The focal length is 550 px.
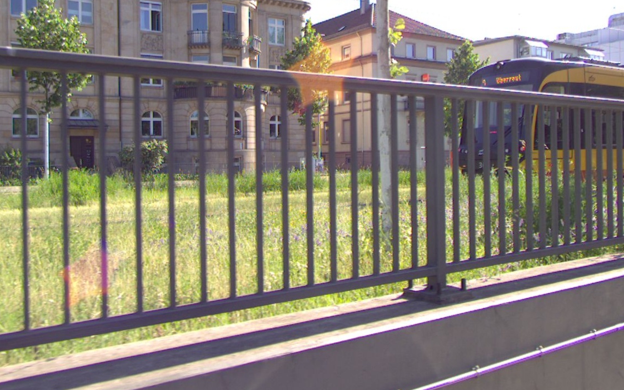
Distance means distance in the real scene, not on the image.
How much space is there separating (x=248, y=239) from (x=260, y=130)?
36.8 m

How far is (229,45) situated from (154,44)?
17.8 ft

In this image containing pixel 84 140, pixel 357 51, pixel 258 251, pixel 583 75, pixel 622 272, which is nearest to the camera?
pixel 84 140

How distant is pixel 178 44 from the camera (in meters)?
38.2

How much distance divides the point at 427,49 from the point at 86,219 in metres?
51.2

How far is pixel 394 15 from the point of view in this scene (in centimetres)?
456

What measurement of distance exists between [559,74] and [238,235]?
11388mm

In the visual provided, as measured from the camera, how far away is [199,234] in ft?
18.9

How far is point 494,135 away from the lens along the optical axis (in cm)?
314

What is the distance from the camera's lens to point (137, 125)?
1449 inches

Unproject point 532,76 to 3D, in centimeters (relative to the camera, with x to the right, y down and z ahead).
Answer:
(512, -272, 1370)

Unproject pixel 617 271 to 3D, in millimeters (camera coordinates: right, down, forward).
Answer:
(1768, 422, 3557)

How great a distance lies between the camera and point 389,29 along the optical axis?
15.2 feet

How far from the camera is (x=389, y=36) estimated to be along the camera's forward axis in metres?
4.65

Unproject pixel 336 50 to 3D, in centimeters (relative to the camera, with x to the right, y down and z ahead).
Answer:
(223, -1347, 5321)

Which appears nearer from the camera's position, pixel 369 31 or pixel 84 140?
pixel 84 140

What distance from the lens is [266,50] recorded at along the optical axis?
142 feet

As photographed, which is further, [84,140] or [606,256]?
[606,256]

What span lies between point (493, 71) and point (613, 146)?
10679 millimetres

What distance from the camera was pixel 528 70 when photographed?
13657mm

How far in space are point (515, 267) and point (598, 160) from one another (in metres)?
0.87

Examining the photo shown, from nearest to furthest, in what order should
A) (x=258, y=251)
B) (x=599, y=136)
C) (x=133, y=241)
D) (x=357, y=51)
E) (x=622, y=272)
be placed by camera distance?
1. (x=622, y=272)
2. (x=599, y=136)
3. (x=258, y=251)
4. (x=133, y=241)
5. (x=357, y=51)

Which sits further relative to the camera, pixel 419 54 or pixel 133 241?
pixel 419 54
